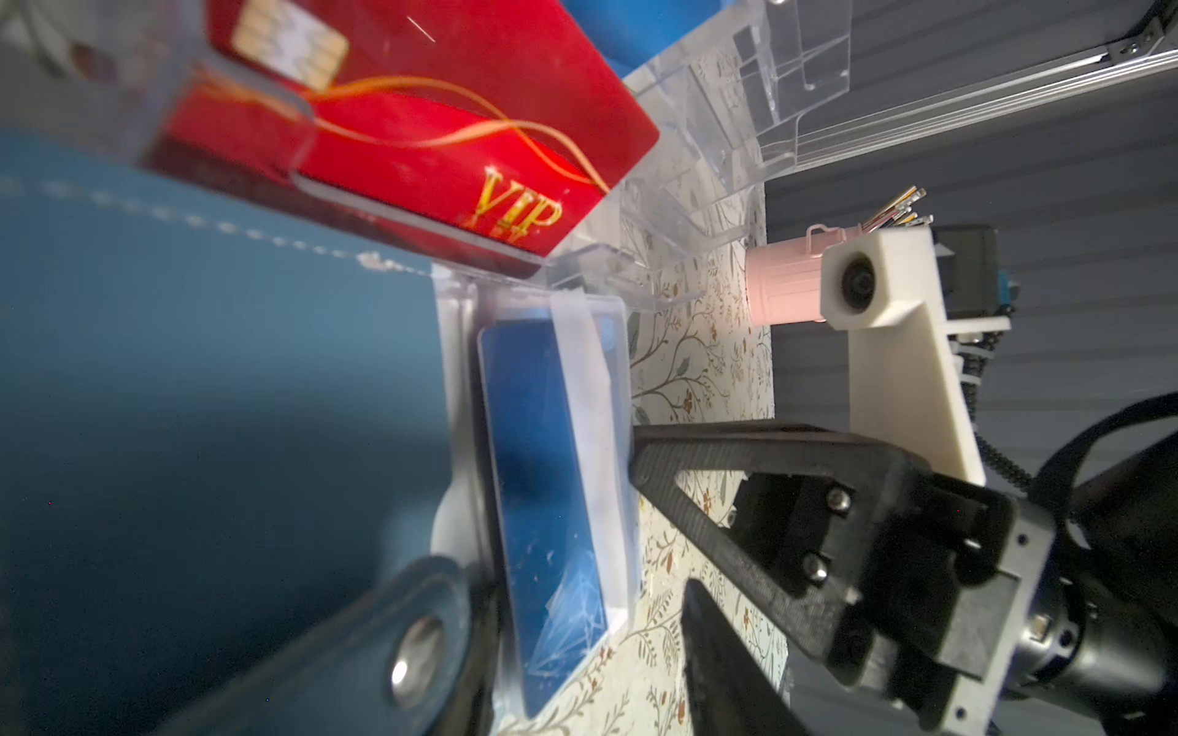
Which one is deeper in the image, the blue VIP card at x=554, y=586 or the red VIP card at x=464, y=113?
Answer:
The blue VIP card is more distant.
